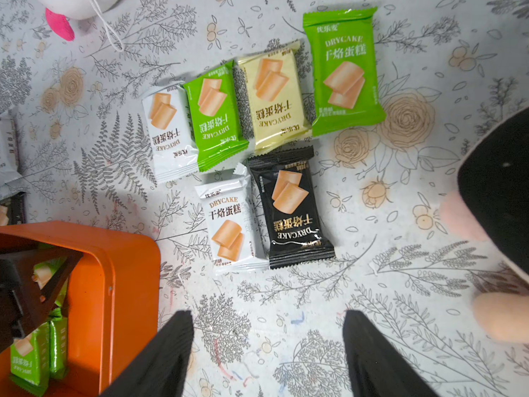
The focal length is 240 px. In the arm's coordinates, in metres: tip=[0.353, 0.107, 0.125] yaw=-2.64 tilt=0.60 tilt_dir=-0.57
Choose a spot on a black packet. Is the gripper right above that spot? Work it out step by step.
Black packet: pixel (300, 243)
Going straight down, the gripper lands at: (308, 263)
Offset right in the picture: about -0.005 m
Offset up in the picture: about 0.015 m
Picture right, in the arm's axes = (cos(yaw), sin(yaw)) = (cos(-2.64), sin(-2.64)) = (-0.877, -0.481)
Picture up, in the arm's axes = (-sin(yaw), cos(yaw)) = (0.481, -0.877)
Move = offset right * picture right + offset up * picture up = -0.005 * (-0.877, -0.481) + 0.015 * (0.481, -0.877) = (0.012, -0.011) m
Goal = tip + move = (0.353, 0.107) + (0.012, -0.011) = (0.365, 0.096) m
Length of the move = sqrt(0.012^2 + (-0.011)^2) = 0.016 m
Lined up (within 0.02 m)? 0.016 < 0.02, so yes
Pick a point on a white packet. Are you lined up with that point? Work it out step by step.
White packet: pixel (168, 117)
Going straight down, the gripper lands at: (308, 263)
Offset right in the picture: about -0.129 m
Offset up in the picture: about 0.118 m
Picture right, in the arm's axes = (cos(yaw), sin(yaw)) = (cos(-2.64), sin(-2.64)) = (-0.877, -0.481)
Picture up, in the arm's axes = (-sin(yaw), cos(yaw)) = (0.481, -0.877)
Move = offset right * picture right + offset up * picture up = -0.129 * (-0.877, -0.481) + 0.118 * (0.481, -0.877) = (0.170, -0.041) m
Goal = tip + move = (0.353, 0.107) + (0.170, -0.041) = (0.523, 0.066) m
Length of the move = sqrt(0.170^2 + (-0.041)^2) = 0.175 m
Lined up (within 0.02 m)? 0.175 >= 0.02, so no
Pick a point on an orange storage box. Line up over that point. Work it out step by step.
Orange storage box: pixel (112, 296)
Going straight down, the gripper lands at: (308, 263)
Offset right in the picture: about -0.154 m
Offset up in the picture: about -0.029 m
Picture right, in the arm's axes = (cos(yaw), sin(yaw)) = (cos(-2.64), sin(-2.64)) = (-0.877, -0.481)
Picture up, in the arm's axes = (-sin(yaw), cos(yaw)) = (0.481, -0.877)
Move = offset right * picture right + offset up * picture up = -0.154 * (-0.877, -0.481) + (-0.029) * (0.481, -0.877) = (0.121, 0.100) m
Goal = tip + move = (0.353, 0.107) + (0.121, 0.100) = (0.474, 0.207) m
Length of the move = sqrt(0.121^2 + 0.100^2) = 0.157 m
Lined up before moving (within 0.02 m)? 0.157 >= 0.02, so no
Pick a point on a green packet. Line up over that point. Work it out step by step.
Green packet: pixel (338, 30)
Going straight down, the gripper lands at: (308, 263)
Offset right in the picture: about 0.025 m
Offset up in the picture: about 0.162 m
Picture right, in the arm's axes = (cos(yaw), sin(yaw)) = (cos(-2.64), sin(-2.64)) = (-0.877, -0.481)
Picture up, in the arm's axes = (-sin(yaw), cos(yaw)) = (0.481, -0.877)
Move = offset right * picture right + offset up * picture up = 0.025 * (-0.877, -0.481) + 0.162 * (0.481, -0.877) = (0.056, -0.154) m
Goal = tip + move = (0.353, 0.107) + (0.056, -0.154) = (0.409, -0.047) m
Length of the move = sqrt(0.056^2 + (-0.154)^2) = 0.164 m
Lined up before moving (within 0.02 m)? 0.164 >= 0.02, so no
